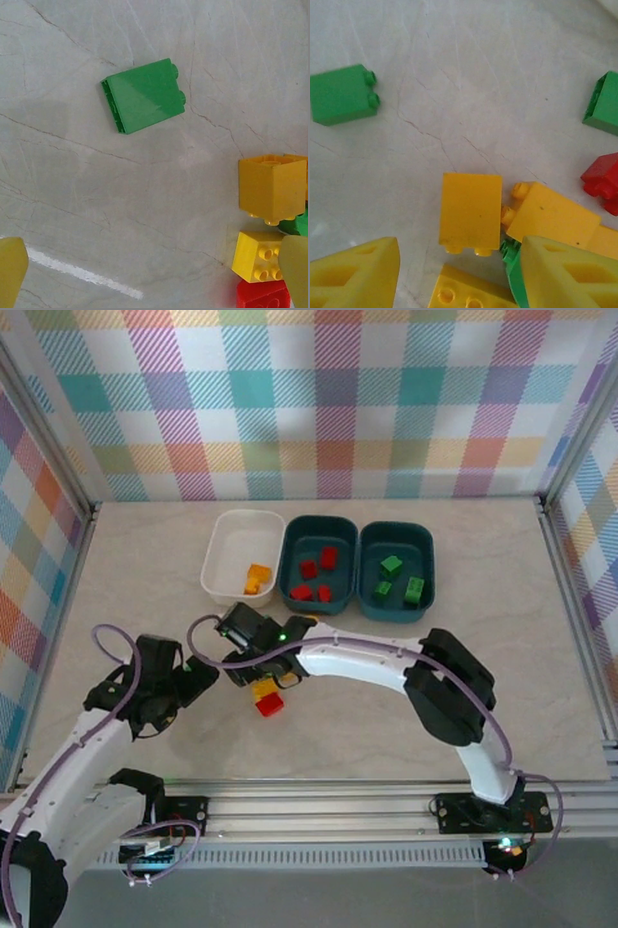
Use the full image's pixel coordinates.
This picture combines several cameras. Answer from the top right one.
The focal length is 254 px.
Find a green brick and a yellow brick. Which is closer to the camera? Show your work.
Green brick: at (342, 94), depth ≈ 16.2 cm
Yellow brick: at (470, 212), depth ≈ 13.3 cm
Compare the depths: 13.3 < 16.2
Closer: yellow brick
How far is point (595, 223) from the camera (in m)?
0.127
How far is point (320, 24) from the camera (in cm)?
18.7
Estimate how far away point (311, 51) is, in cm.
18.5
